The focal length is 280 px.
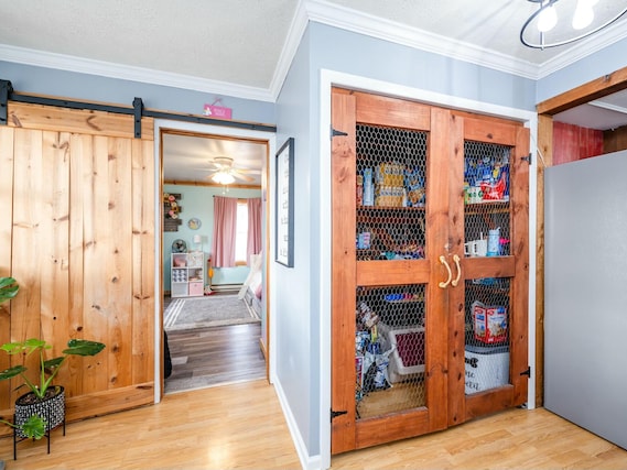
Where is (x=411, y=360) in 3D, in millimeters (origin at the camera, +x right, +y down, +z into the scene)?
(622, 796, 1788)

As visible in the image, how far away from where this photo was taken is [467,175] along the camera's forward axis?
1884mm

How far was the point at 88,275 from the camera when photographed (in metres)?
2.01

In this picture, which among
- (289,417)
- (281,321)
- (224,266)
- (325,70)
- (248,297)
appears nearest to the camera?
(325,70)

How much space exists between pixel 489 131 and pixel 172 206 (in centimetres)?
584

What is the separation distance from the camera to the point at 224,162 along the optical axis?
4336 millimetres

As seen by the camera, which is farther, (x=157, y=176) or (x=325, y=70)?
(x=157, y=176)

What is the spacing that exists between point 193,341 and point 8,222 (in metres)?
2.15

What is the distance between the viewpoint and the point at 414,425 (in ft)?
5.53

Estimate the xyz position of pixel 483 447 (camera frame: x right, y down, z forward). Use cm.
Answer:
(100, 125, 166)

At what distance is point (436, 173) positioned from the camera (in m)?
1.72

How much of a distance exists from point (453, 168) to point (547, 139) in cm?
93

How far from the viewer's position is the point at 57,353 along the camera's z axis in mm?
1954

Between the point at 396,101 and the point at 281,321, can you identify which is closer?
the point at 396,101

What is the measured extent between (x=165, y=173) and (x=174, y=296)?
244cm

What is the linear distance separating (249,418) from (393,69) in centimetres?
244

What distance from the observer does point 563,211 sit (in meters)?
1.91

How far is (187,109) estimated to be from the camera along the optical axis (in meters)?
2.24

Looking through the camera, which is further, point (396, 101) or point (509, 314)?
point (509, 314)

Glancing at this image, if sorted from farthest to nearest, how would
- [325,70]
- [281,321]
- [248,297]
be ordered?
[248,297] > [281,321] > [325,70]

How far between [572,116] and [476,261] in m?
1.85

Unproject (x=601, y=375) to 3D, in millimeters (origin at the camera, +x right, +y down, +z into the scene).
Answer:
(1751, 858, 1701)

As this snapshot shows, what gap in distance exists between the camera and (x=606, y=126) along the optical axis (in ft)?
8.87
